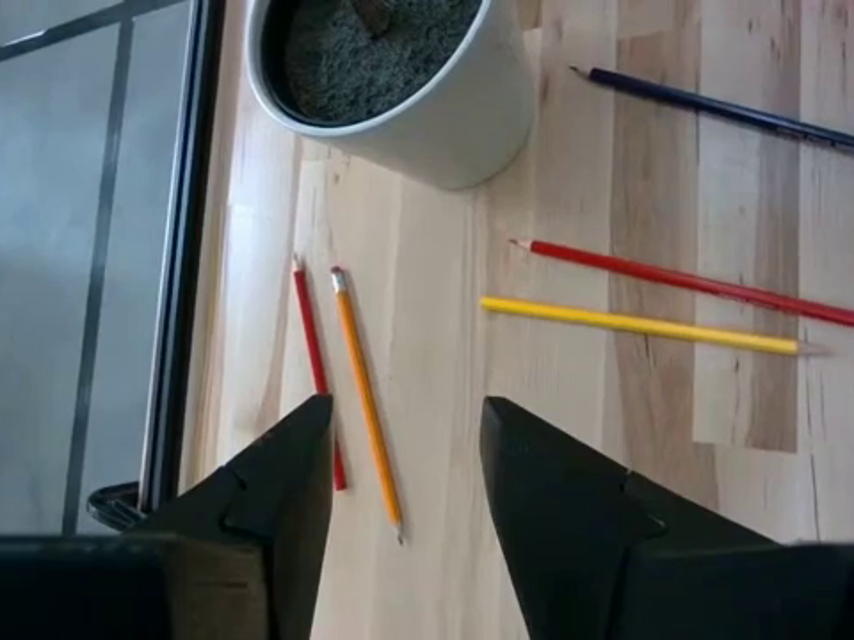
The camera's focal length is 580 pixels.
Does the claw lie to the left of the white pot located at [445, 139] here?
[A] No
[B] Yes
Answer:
[B]
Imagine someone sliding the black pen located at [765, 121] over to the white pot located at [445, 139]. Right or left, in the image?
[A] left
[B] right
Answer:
[A]
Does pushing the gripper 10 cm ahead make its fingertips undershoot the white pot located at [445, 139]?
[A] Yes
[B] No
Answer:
[A]
